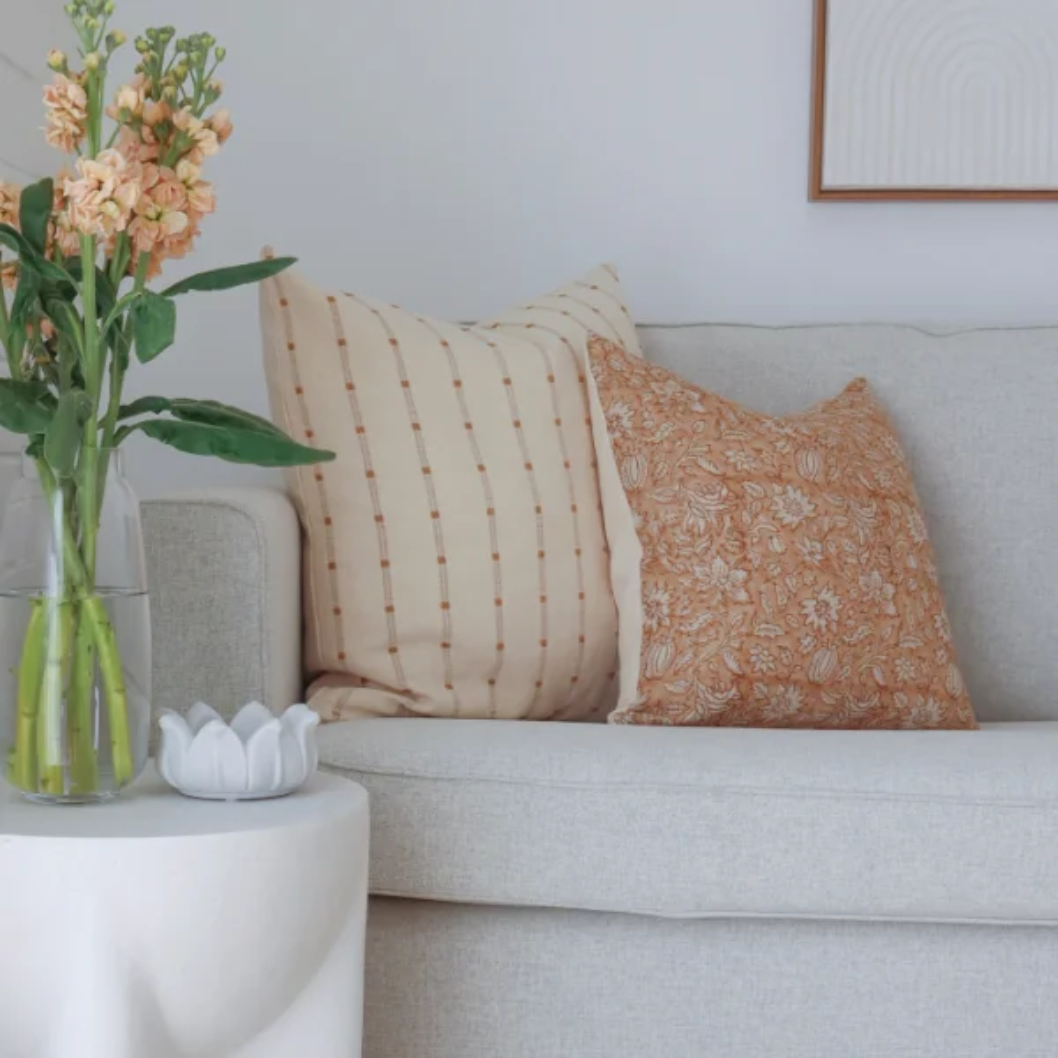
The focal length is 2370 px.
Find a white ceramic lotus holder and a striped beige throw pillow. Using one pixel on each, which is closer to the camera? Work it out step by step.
White ceramic lotus holder: at (238, 752), depth: about 220.4 cm
Striped beige throw pillow: at (448, 501), depth: about 269.5 cm
Depths: 220.4 < 269.5
Answer: white ceramic lotus holder
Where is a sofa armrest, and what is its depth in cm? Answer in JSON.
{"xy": [224, 598], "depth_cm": 250.2}
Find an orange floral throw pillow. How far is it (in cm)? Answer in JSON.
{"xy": [766, 559], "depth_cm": 264.6}
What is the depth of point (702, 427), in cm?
273.3
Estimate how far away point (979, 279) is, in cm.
341.0
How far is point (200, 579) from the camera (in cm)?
250.1
